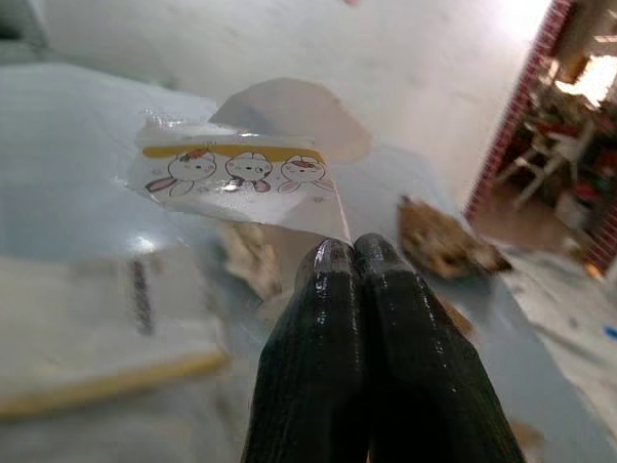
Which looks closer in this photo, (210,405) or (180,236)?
(210,405)

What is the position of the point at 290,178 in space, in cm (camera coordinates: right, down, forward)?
(-0.6, -1.8, 14.1)

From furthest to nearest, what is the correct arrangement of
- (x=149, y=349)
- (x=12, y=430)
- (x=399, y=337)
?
(x=149, y=349) → (x=12, y=430) → (x=399, y=337)

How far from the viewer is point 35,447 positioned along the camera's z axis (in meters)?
0.17

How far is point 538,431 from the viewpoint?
0.23 m

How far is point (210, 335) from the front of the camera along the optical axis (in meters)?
0.24

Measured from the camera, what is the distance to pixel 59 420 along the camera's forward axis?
0.579 ft

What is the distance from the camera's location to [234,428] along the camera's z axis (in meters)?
0.18

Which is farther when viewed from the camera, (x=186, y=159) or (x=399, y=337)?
(x=186, y=159)

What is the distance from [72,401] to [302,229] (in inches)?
5.58

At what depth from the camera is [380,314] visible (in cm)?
6.8

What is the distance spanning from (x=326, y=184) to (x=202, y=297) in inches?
6.34

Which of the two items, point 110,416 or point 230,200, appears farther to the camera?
point 110,416

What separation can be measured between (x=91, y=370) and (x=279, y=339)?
171mm

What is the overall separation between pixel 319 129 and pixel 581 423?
0.24 m

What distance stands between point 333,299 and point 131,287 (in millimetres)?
227

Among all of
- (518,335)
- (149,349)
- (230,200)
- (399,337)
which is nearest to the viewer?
(399,337)

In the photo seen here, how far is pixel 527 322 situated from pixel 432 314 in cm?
33.0

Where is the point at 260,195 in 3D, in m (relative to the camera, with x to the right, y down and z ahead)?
(-0.015, -0.012, 0.134)

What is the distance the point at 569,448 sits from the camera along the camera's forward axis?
233 mm

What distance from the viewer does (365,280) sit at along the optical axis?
0.255ft

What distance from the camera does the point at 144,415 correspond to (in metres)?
0.18

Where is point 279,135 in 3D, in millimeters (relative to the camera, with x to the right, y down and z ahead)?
(-12, -40, 174)
